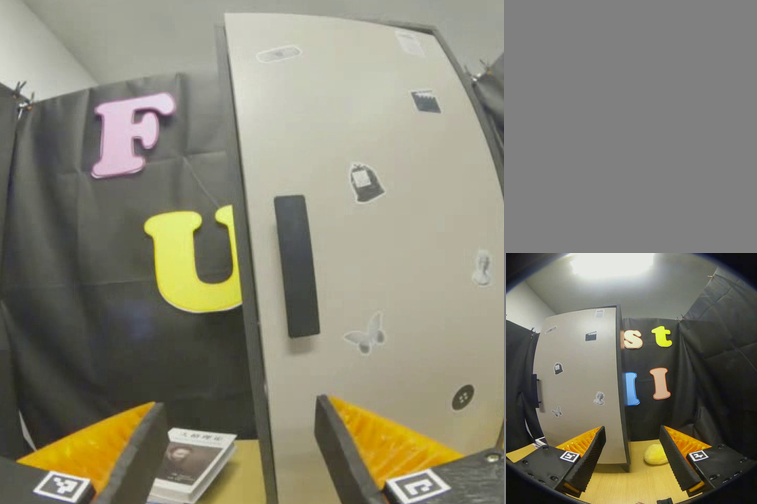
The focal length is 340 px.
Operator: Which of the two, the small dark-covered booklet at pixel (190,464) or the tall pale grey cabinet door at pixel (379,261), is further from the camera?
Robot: Looking at the small dark-covered booklet at pixel (190,464) and the tall pale grey cabinet door at pixel (379,261), the one further back is the small dark-covered booklet.
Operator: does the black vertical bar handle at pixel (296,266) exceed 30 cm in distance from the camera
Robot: yes
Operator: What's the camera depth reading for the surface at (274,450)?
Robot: From the viewpoint of this photo, the surface at (274,450) is 39.1 cm away.
